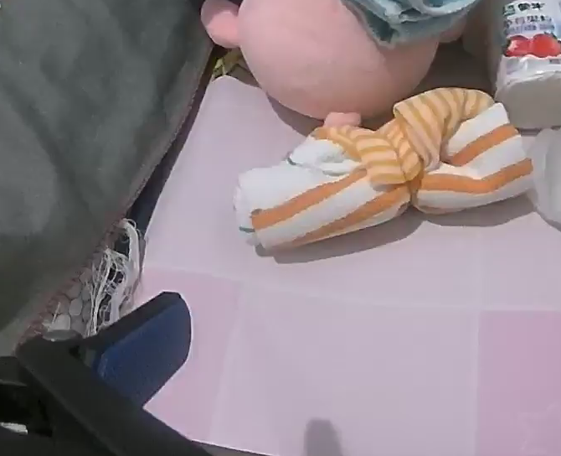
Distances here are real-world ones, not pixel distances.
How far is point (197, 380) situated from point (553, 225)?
0.565 ft

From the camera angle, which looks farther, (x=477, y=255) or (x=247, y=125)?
(x=247, y=125)

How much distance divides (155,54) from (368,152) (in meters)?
0.137

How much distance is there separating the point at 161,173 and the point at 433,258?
14.0 cm

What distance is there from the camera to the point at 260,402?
24.5 centimetres

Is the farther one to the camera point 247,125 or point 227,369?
point 247,125

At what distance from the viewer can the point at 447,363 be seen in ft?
0.794

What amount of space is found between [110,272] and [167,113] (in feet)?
0.305

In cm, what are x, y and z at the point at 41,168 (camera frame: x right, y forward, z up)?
(-10.6, 26.1, 2.3)

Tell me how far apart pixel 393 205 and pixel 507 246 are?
0.056 metres

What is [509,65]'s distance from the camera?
271 millimetres

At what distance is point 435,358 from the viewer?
0.801ft

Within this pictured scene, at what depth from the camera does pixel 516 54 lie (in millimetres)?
270

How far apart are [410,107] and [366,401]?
0.124 meters

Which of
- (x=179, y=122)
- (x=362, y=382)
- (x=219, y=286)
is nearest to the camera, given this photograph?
(x=362, y=382)

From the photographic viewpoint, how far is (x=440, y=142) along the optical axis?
25.8 centimetres

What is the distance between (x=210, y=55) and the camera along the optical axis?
350 mm

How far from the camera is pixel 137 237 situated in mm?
285

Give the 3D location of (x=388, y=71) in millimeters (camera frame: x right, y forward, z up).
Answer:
(48, 274, 71)

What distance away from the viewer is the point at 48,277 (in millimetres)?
251

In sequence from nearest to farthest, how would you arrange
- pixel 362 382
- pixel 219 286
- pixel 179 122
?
1. pixel 362 382
2. pixel 219 286
3. pixel 179 122

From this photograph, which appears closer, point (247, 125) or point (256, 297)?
point (256, 297)

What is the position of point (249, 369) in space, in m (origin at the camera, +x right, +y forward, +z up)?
(-0.014, 0.253, -0.058)
